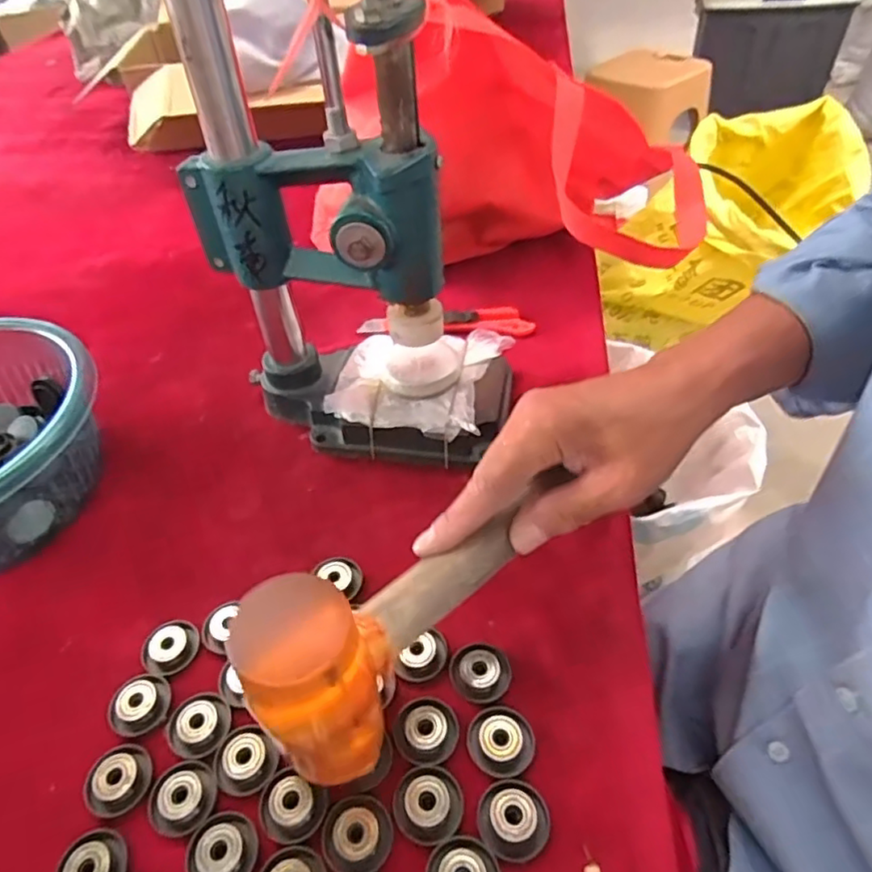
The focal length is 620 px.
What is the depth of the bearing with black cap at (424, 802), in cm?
29.9
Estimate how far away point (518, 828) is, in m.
0.287
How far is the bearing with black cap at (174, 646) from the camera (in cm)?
36.5
